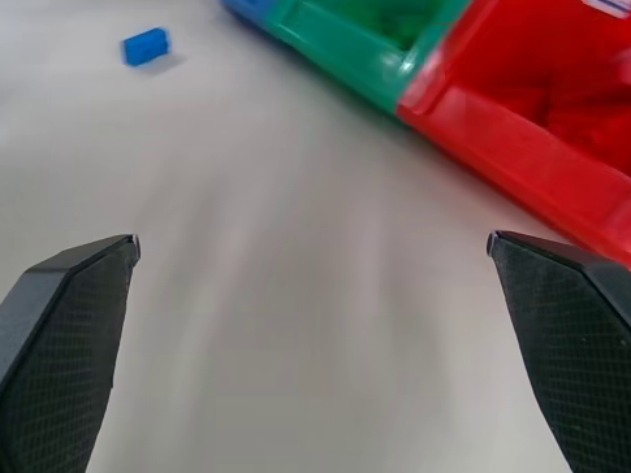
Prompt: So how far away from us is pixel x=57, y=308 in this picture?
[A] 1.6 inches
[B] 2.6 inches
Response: B

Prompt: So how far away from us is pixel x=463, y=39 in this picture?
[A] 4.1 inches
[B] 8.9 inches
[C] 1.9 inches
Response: B

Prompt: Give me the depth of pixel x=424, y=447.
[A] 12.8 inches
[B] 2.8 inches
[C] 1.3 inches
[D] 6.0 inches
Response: D

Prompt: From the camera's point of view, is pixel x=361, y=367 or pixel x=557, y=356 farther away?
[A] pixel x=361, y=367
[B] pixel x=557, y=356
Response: A

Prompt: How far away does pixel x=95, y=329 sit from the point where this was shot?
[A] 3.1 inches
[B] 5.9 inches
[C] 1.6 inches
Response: A

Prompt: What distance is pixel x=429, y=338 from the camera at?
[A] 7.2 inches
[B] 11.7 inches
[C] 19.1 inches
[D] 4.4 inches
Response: A

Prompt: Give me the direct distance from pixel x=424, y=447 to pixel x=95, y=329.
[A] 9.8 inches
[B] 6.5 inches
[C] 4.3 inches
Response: C

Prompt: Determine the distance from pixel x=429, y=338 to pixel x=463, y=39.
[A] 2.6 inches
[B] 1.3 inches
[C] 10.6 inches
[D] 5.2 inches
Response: D

